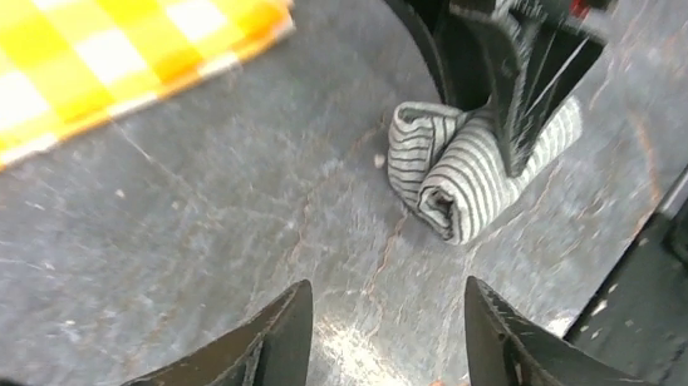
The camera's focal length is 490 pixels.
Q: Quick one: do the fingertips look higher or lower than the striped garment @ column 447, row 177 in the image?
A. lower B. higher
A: A
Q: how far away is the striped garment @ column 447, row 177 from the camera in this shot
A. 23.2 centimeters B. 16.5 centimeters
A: A
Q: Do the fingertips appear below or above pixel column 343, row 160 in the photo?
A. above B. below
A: B
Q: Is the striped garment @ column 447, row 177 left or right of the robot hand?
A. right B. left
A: A
